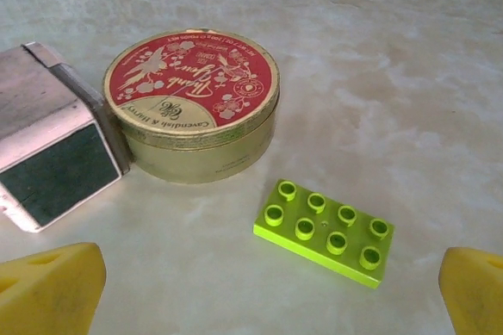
Input: In a vertically flipped version of this photo, is the small carton located at (46, 146) on the left or right?
Output: Left
Input: Which side should I shove the small carton located at (46, 146) from, left or right, so it slides out of the frame across the closer side edge?
Output: Right
